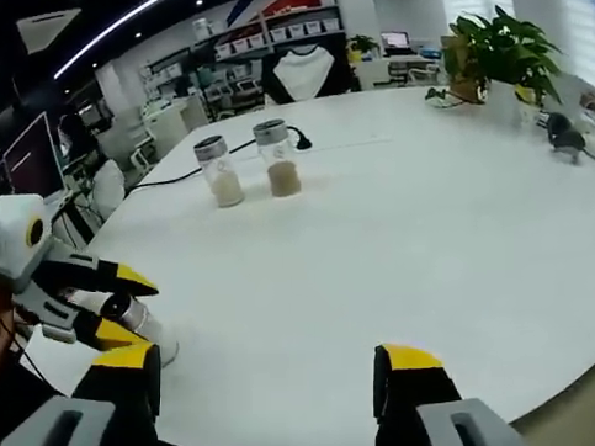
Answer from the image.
To drag the monitor at x=394, y=41 away from the seasoning bottle at x=211, y=152, should I pull it leftward in the picture? Format: JSON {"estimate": "no"}
If someone pokes the right side of the seasoning bottle at x=211, y=152 from the camera's perspective, does it slide closer or farther with respect to the monitor at x=394, y=41? Format: JSON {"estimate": "farther"}
If a flash went off at the camera, which object would its light reach last, the seasoning bottle at x=211, y=152 or the monitor at x=394, y=41? Format: JSON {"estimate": "the monitor"}
